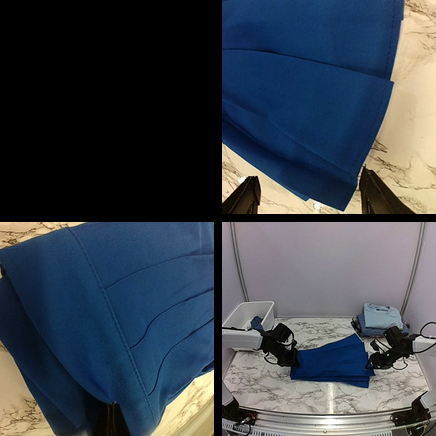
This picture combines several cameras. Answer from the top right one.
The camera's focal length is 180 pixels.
To aim the arm at the blue hem at (380, 112), jog it 2.2 in right and 0.8 in up.
Seen from the camera, the blue hem at (380, 112) lies at a depth of 5.0 in.
